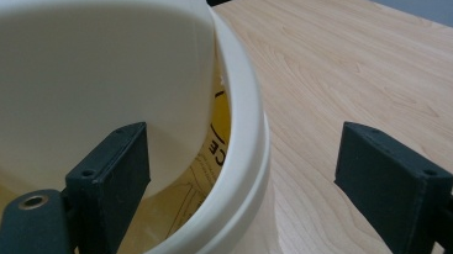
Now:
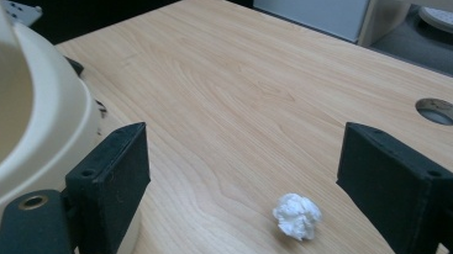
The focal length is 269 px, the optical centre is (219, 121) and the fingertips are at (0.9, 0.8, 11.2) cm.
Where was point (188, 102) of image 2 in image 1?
[299, 104]
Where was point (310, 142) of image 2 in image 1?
out of view
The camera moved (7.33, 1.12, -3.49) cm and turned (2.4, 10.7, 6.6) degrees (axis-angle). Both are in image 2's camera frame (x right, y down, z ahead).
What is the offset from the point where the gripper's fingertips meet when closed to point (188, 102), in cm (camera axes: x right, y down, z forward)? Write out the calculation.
Same point in image 1: (299, 104)
Lens distortion: small
Corrected for the turn = (299, 104) rotated by (-2.4, -10.7, -6.6) degrees = (245, 110)
Parallax in x = 245 - 188 = 57 px
Pixels from centre = 245 - 219 = 26 px
Depth = (focal length * move right - pixels from centre * move ahead) / parallax = (269 * 7.33 - 26 * (-3.49)) / 57 = (1971.77 - (-90.74)) / 57 = 2062.51 / 57 = 36.2 cm
Right of the camera = (x - centre x) * depth / focal length = (188 - 219) * 36.2 / 269 = -4.2 cm
Down from the camera = (y - centre y) * depth / focal length = (102 - 121) * 36.2 / 269 = -2.6 cm
From the fingertips = (right, down, depth) - fingertips = (-4.2, -2.6, 36.2) - (0.9, 0.8, 11.2) = (-5.1, -3.4, 25.0) cm
Between the fingers? no
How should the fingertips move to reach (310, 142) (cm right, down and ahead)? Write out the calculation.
Same point in image 1: out of view, so can't triangulate
Estimated depth ≈ 29.5 cm
Right of the camera = (x - centre x) * depth / focal length = (310 - 219) * 29.5 / 269 = 10.0 cm
Down from the camera = (y - centre y) * depth / focal length = (142 - 121) * 29.5 / 269 = 2.3 cm
From the fingertips = (right, down, depth) - fingertips = (10.0, 2.3, 29.5) - (0.9, 0.8, 11.2) = (9.1, 1.5, 18.3) cm
Between the fingers? no
